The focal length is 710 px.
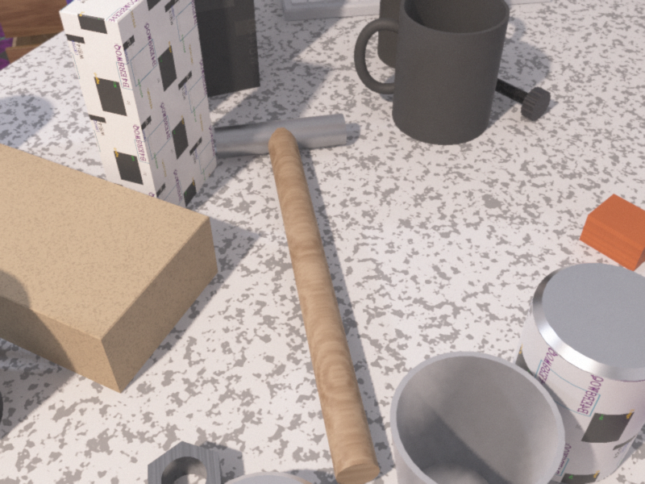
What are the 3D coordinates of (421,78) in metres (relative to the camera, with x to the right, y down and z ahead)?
(0.081, -0.134, 0.585)

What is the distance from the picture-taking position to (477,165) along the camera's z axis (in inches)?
23.71

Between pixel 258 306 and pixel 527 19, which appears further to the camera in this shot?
pixel 527 19

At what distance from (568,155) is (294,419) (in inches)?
13.46

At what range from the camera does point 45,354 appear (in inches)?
18.05

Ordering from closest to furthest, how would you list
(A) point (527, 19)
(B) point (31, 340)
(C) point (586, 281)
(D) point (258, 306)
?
(C) point (586, 281) < (B) point (31, 340) < (D) point (258, 306) < (A) point (527, 19)

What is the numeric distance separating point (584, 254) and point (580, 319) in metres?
0.197

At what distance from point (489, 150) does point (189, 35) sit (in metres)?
0.271

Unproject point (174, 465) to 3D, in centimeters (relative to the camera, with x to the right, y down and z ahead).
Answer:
(-8.2, 12.4, 39.5)

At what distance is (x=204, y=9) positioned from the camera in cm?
61.5

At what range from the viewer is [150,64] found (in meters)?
0.465

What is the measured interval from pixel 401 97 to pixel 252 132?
0.132 m

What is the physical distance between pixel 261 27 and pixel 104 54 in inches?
14.07

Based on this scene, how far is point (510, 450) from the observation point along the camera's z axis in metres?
0.372

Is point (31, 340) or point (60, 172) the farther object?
point (60, 172)

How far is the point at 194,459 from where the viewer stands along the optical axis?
39.4 centimetres

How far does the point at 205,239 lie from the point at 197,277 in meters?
0.028

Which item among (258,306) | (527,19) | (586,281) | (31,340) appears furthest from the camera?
(527,19)

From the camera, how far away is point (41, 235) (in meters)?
0.465

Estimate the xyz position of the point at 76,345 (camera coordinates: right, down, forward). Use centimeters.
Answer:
(-14.7, 6.2, 42.7)

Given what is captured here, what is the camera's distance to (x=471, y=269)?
0.518 meters

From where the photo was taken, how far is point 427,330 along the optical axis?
1.573 feet
